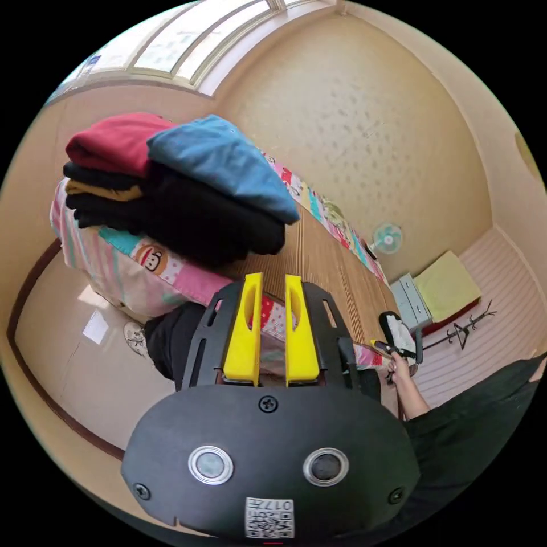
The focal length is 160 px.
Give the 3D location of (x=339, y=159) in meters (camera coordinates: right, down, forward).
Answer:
(0.664, -1.262, 1.334)

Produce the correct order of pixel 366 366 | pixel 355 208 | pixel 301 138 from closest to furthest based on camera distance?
1. pixel 366 366
2. pixel 301 138
3. pixel 355 208

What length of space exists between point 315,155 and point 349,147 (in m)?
0.385

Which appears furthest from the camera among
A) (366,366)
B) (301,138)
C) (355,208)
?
(355,208)

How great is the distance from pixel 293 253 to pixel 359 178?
1541 millimetres

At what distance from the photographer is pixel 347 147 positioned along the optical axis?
1222 mm

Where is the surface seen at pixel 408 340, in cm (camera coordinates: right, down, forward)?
(91.9, 41.7, 84.7)

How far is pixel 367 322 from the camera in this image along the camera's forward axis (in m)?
0.797

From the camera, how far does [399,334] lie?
33.39 inches

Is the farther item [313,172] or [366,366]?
[313,172]

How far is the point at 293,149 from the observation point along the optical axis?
131.1 centimetres

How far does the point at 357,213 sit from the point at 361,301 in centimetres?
137.1

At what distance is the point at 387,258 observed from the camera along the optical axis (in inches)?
85.47

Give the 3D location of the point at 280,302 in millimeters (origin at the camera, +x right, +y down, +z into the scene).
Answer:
(14, 67, 473)

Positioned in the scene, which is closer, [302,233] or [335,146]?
[302,233]

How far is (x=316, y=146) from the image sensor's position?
4.153ft

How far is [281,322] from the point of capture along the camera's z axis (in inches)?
17.50

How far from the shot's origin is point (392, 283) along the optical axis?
2518 mm

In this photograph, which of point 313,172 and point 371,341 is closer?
point 371,341

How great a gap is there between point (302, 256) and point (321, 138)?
143.4 centimetres

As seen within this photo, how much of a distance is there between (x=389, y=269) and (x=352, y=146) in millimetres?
1979

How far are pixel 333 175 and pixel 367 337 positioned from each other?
63.64 inches

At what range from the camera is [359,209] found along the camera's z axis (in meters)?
1.704
